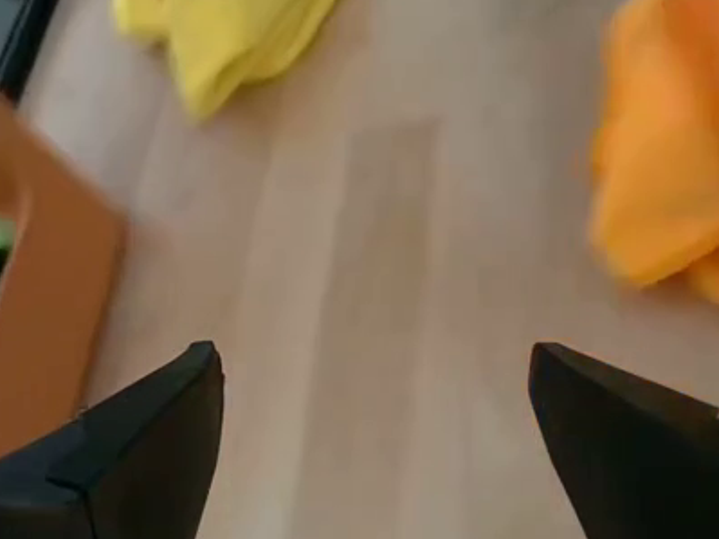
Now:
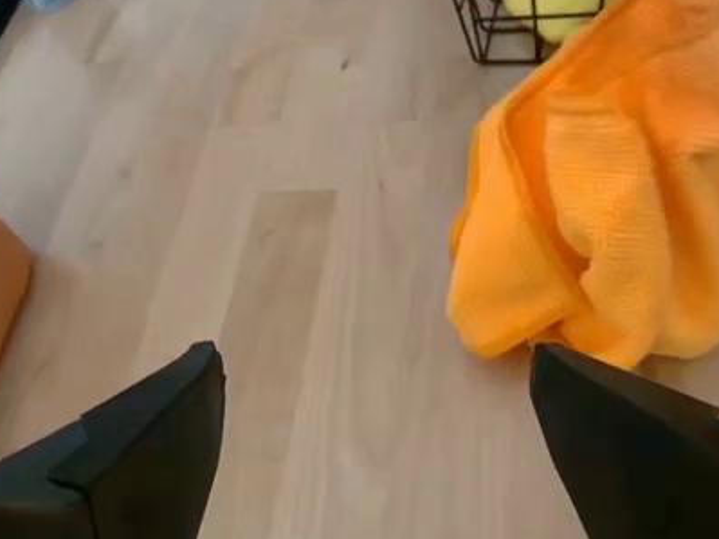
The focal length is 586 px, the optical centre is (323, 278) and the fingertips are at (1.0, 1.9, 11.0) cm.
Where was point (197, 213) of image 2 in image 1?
[286, 159]
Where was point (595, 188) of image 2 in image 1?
out of view
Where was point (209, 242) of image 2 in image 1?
[303, 189]
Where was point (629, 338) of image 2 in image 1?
out of view
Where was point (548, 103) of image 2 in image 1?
out of view
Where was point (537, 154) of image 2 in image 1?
[714, 40]
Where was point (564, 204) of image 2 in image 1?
out of view
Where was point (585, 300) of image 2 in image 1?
out of view
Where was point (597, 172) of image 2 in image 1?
out of view
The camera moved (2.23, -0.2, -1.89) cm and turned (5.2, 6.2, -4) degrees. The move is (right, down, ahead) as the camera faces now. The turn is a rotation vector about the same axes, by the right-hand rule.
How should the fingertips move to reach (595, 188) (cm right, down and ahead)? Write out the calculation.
Match in image 1: out of view, so can't triangulate
Depth by eye ≈ 18.1 cm
Right of the camera = (x − centre x) × depth ÷ focal length = (595 − 323) × 18.1 ÷ 586 = 8.4 cm
Down from the camera = (y − centre y) × depth ÷ focal length = (188 − 278) × 18.1 ÷ 586 = -2.8 cm
From the fingertips = (right, down, depth) − fingertips = (8.4, -2.8, 18.1) − (1.0, 1.9, 11.0) = (7.4, -4.7, 7.1) cm
Between the fingers? no
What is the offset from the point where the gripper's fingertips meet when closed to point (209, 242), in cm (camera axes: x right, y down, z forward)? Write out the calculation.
Match in image 1: (303, 189)
Lens distortion: small
Without the rotation = (303, 189) rotated by (-5.2, -6.2, 4) degrees = (244, 239)
Disparity in x = 244 − 209 = 35 px
Pixels from centre = 244 − 323 = -79 px
Depth = (focal length × move right − pixels from centre × move ahead) ÷ disparity = (586 × 2.23 − (-79) × (-1.89)) ÷ 35 = (1306.78 − 149.31) ÷ 35 = 1157.47 ÷ 35 = 33.1 cm
Right of the camera = (x − centre x) × depth ÷ focal length = (209 − 323) × 33.1 ÷ 586 = -6.4 cm
Down from the camera = (y − centre y) × depth ÷ focal length = (242 − 278) × 33.1 ÷ 586 = -2.0 cm
From the fingertips = (right, down, depth) − fingertips = (-6.4, -2.0, 33.1) − (1.0, 1.9, 11.0) = (-7.4, -3.9, 22.1) cm
Between the fingers? no
